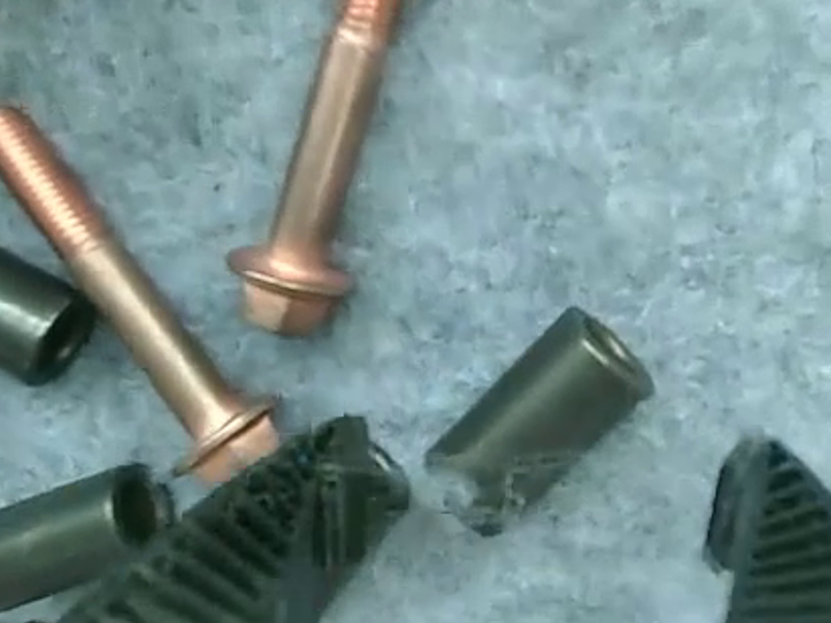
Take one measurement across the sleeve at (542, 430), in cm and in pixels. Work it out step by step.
True span ≈ 1.7 cm
Edges: (496, 384), (574, 462)
Apparent span = √((574 - 496)² + (462 - 384)²) = 110 px
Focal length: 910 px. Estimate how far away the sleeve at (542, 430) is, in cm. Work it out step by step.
Depth = focal length · true span / apparent span = 910 · 1.7 / 110 = 14.1 cm
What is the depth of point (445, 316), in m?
0.152
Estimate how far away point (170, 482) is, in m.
0.168
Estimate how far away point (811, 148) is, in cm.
13.6
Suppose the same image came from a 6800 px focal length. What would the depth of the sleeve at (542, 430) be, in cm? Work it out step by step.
Depth = focal length · true span / apparent span = 6800 · 1.7 / 110 = 105.1 cm
